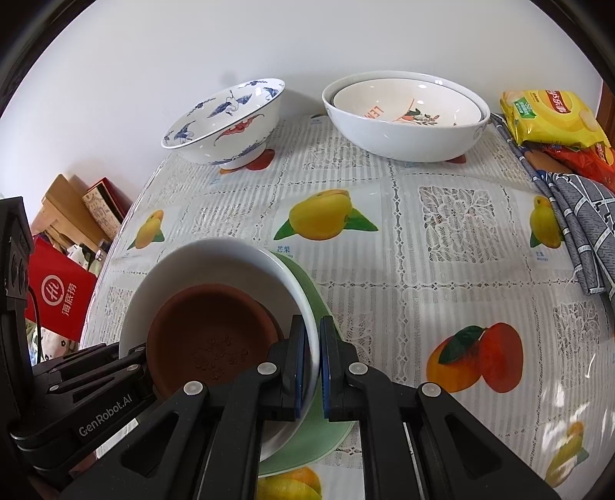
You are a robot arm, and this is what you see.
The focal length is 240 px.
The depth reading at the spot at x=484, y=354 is 126 mm.
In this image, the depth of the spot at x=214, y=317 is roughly 119 mm.
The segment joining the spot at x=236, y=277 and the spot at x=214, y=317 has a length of 29 mm.
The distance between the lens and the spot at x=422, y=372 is 133 mm.
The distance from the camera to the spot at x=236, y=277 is 137 mm.
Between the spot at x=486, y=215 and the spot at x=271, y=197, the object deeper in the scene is the spot at x=271, y=197.
